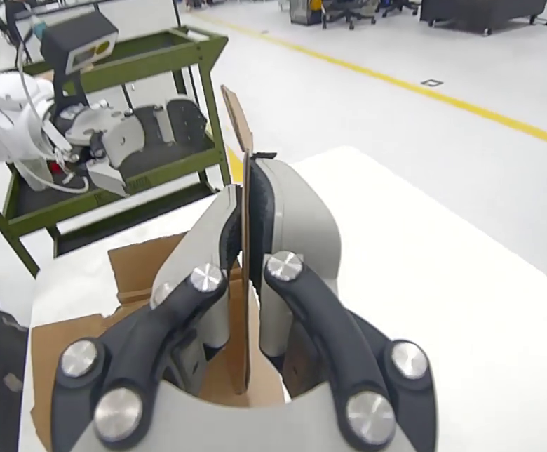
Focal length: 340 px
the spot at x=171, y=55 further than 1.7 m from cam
No

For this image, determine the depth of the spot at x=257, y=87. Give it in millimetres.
Around 2691 mm

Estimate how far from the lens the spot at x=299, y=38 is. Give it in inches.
Around 144.3 in

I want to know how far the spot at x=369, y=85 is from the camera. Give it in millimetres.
Around 2458 mm

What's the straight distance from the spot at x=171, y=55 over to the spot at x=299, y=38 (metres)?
Around 3.421 m

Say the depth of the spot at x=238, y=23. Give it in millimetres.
Around 4429 mm

